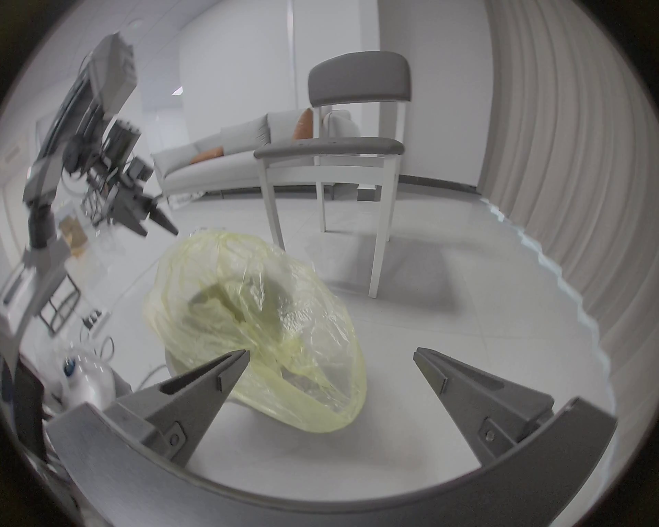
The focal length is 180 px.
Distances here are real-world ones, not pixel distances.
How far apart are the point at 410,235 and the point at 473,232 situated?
1.491 ft

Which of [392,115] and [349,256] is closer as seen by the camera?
[349,256]

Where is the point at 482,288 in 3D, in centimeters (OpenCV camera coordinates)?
(59.5, 9.5, 54.5)

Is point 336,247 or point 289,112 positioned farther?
point 289,112

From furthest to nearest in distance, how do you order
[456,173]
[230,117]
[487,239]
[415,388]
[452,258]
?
[230,117], [456,173], [487,239], [452,258], [415,388]

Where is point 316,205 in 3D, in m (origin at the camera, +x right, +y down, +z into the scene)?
(-0.084, -0.435, 1.286)

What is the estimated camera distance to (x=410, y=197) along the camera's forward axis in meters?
1.387

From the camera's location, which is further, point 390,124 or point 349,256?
point 390,124

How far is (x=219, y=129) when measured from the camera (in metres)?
1.844

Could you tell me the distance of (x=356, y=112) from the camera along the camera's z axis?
1.413 m

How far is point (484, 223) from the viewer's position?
0.980m

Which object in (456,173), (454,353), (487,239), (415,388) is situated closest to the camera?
(415,388)

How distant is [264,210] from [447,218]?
131.6cm

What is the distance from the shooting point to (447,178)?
1.618 metres

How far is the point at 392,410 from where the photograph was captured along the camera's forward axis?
304mm

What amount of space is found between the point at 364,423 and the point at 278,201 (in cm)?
152.1

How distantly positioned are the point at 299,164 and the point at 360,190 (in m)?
0.974

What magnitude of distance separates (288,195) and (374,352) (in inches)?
58.77

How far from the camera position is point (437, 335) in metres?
0.433

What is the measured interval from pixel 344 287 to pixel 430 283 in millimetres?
322

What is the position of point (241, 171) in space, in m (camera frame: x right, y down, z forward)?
(-0.777, -0.819, 1.379)

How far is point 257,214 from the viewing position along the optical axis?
1236mm

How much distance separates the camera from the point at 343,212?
114.2cm
